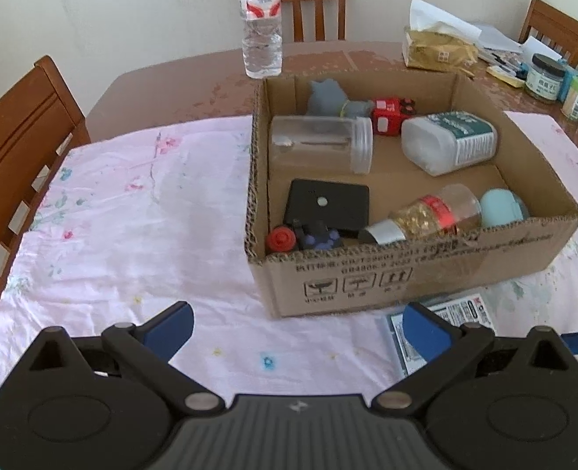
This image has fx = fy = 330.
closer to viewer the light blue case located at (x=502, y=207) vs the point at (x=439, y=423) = point at (x=439, y=423)
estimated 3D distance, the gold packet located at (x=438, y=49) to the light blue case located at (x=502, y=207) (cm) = 36.9
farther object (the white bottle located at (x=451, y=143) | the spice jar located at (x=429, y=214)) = white bottle
